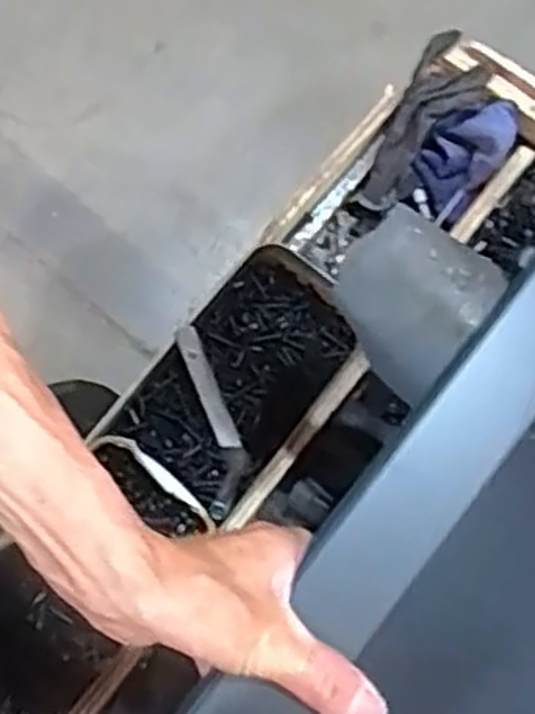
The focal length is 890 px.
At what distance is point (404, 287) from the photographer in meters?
0.56

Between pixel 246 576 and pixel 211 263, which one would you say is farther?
pixel 211 263

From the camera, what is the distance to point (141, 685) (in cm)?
70.7

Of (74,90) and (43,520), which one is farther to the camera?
(74,90)

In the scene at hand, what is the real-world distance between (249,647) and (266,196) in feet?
4.35

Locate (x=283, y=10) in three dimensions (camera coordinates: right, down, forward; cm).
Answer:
(3.6, -68.1, 169.2)

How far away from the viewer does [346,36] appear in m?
1.66

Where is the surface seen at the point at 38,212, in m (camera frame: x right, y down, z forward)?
(-0.372, -0.234, 1.404)

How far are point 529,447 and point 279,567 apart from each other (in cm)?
14.8

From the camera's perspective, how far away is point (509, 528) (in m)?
0.52

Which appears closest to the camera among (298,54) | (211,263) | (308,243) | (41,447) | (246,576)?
(41,447)

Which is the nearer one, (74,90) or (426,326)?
(426,326)

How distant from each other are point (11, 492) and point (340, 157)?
0.54 metres

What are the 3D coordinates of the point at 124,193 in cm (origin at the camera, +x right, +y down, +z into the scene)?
(-23.3, -26.6, 142.1)

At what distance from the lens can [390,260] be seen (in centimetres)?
55.4

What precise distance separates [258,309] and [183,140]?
1.02 metres

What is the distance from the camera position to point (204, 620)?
1.415 ft

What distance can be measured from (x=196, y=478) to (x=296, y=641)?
332 millimetres

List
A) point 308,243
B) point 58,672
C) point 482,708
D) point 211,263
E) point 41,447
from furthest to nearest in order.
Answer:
point 211,263 → point 308,243 → point 58,672 → point 482,708 → point 41,447

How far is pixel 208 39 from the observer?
172.4cm

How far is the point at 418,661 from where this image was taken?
540 mm

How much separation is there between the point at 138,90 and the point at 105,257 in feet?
1.67

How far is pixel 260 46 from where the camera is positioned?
1714 millimetres
